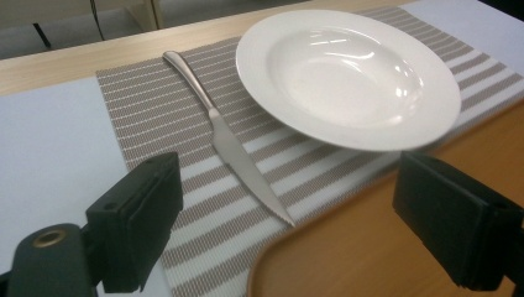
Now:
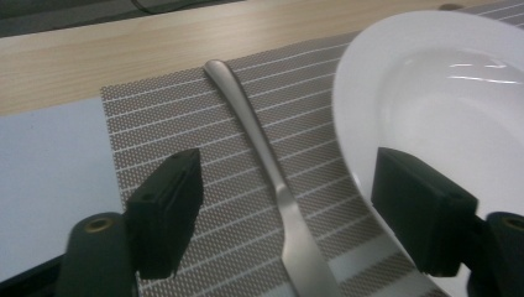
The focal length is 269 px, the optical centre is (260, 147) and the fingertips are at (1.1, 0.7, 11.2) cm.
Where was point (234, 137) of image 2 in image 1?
[183, 90]
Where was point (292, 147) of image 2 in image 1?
[220, 93]
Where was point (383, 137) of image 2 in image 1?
[274, 81]
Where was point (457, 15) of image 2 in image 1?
[313, 11]
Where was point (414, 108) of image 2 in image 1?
[297, 66]
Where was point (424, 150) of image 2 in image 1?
[305, 85]
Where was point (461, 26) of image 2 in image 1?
[317, 17]
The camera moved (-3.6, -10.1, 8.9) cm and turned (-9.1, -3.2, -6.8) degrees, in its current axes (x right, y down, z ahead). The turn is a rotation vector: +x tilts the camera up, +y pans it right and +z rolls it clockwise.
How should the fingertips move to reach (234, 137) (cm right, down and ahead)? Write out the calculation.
In image 1: (183, 90)
Lens distortion: small
Corrected for the turn = (183, 90) rotated by (9.1, 3.2, 6.8) degrees = (206, 36)
Parallax in y = 36 − 137 = -101 px
Pixels from centre = 36 − 147 = -111 px
Depth = (focal length × move down − pixels from centre × move ahead) / parallax = (269 × (-10.1) − (-111) × 8.9) / (-101) = (-2716.9 − (-987.9)) / (-101) = -1729 / (-101) = 17.1 cm
Right of the camera = (x − centre x) × depth / focal length = (234 − 260) × 17.1 / 269 = -1.7 cm
Down from the camera = (y − centre y) × depth / focal length = (137 − 147) × 17.1 / 269 = -0.6 cm
From the fingertips = (right, down, depth) − fingertips = (-1.7, -0.6, 17.1) − (1.1, 0.7, 11.2) = (-2.8, -1.3, 5.9) cm
Would closing now pinch that exact spot? no
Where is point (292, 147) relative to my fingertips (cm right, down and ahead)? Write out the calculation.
In image 1: (220, 93)
Lens distortion: small
Corrected for the turn = (220, 93) rotated by (9.1, 3.2, 6.8) degrees = (243, 44)
Parallax in y = 44 − 147 = -103 px
Pixels from centre = 44 − 147 = -103 px
Depth = (focal length × move down − pixels from centre × move ahead) / parallax = (269 × (-10.1) − (-103) × 8.9) / (-103) = (-2716.9 − (-916.7)) / (-103) = -1800.2 / (-103) = 17.5 cm
Right of the camera = (x − centre x) × depth / focal length = (292 − 260) × 17.5 / 269 = 2.1 cm
Down from the camera = (y − centre y) × depth / focal length = (147 − 147) × 17.5 / 269 = 0.0 cm
From the fingertips = (right, down, depth) − fingertips = (2.1, 0.0, 17.5) − (1.1, 0.7, 11.2) = (1.0, -0.7, 6.3) cm
Would closing now pinch that exact spot? no
